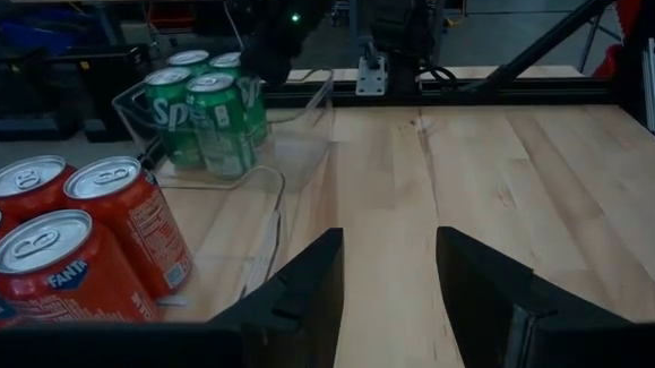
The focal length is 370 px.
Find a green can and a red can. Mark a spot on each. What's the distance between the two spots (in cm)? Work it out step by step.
Green can: pixel (166, 80), depth ≈ 43.8 cm
Red can: pixel (112, 189), depth ≈ 27.2 cm
Gap across the image ≈ 13.4 cm
Depth gap = 43.8 − 27.2 = 16.6 cm
Distance = √(gap across the image² + depth gap²) = √(13.4² + 16.6²) = 21.3 cm
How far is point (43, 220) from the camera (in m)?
0.243
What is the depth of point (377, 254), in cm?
37.0
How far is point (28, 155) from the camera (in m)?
2.168
